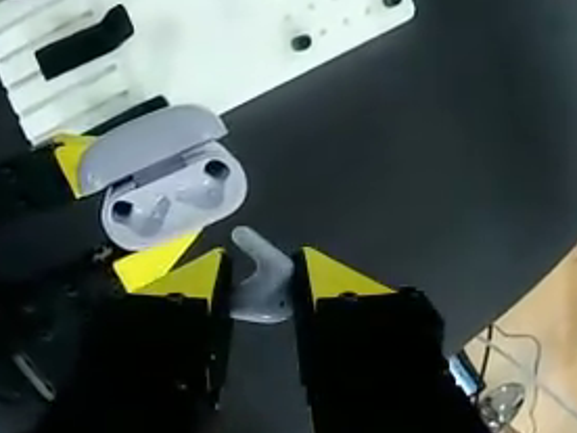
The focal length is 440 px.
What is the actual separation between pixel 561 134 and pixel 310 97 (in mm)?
278

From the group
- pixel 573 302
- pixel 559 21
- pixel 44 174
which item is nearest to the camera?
pixel 44 174

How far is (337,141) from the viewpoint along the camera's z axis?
1.058ft

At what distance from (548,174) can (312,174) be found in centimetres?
25.7

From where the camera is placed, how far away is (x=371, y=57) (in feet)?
1.016

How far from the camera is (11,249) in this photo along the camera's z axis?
282mm

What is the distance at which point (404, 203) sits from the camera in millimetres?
355

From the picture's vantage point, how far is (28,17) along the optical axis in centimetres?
23.3

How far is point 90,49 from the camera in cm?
23.6

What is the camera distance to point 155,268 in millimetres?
150

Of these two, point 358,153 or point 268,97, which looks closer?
point 268,97

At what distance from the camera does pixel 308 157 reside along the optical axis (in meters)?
0.320

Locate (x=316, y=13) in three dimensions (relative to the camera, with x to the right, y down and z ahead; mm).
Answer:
(20, -140, 284)

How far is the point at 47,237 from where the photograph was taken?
0.939ft

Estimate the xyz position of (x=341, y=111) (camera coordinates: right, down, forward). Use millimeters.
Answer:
(39, -76, 316)

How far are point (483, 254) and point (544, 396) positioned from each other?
1.816 m

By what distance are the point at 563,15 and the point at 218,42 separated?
1.142 ft

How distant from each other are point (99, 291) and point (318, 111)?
0.208m

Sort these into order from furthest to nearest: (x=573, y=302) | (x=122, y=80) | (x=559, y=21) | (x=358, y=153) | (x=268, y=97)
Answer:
1. (x=573, y=302)
2. (x=559, y=21)
3. (x=358, y=153)
4. (x=268, y=97)
5. (x=122, y=80)

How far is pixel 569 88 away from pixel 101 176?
443 millimetres

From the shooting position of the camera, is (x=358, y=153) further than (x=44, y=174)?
Yes

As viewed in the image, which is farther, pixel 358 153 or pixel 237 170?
pixel 358 153

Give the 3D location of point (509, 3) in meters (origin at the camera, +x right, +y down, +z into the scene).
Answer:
(0.204, -0.180, 0.330)
